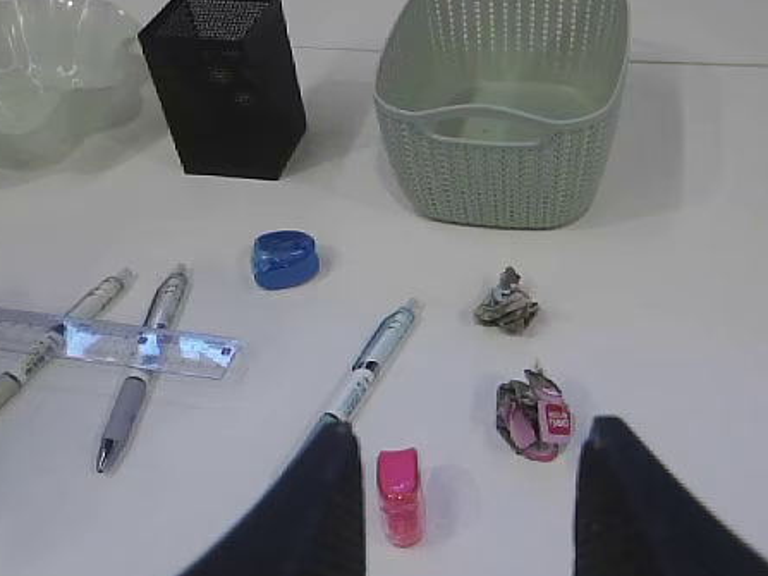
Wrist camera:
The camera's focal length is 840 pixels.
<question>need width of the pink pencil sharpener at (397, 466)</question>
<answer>18 millimetres.</answer>
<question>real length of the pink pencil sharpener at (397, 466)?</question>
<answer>44 millimetres.</answer>
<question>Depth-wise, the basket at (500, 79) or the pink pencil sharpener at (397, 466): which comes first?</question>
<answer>The pink pencil sharpener.</answer>
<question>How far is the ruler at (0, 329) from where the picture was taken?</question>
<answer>500 millimetres.</answer>
